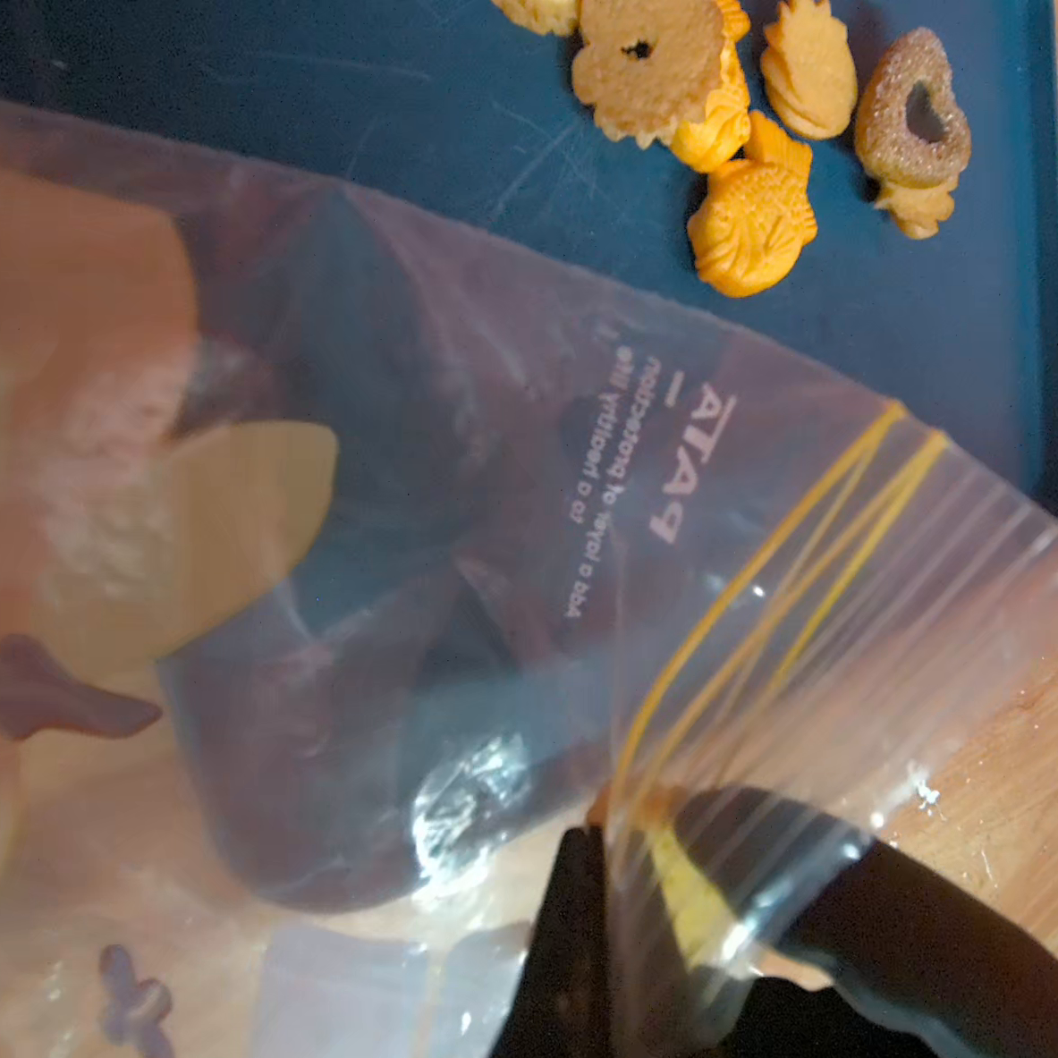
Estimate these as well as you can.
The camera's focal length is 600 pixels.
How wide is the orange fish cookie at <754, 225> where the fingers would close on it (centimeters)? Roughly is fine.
about 4 centimeters
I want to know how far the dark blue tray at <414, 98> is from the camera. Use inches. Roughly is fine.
about 6 inches
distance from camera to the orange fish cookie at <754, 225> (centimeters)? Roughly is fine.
about 18 centimeters
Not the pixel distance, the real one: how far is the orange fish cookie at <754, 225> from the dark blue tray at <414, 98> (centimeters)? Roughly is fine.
about 10 centimeters
